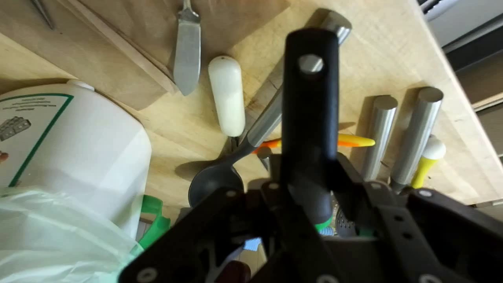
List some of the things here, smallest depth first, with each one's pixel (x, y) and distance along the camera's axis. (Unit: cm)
- translucent plastic bag: [44, 237], 19.4 cm
- white plastic container: [68, 138], 25.1 cm
- silver handled utensil: [426, 109], 27.7 cm
- silver handled utensil: [385, 107], 28.3 cm
- silver handled utensil: [271, 116], 28.3 cm
- orange yellow utensil: [344, 140], 31.6 cm
- green plastic handle: [151, 204], 33.1 cm
- yellow white utensil: [435, 149], 33.9 cm
- black ladle: [222, 173], 42.4 cm

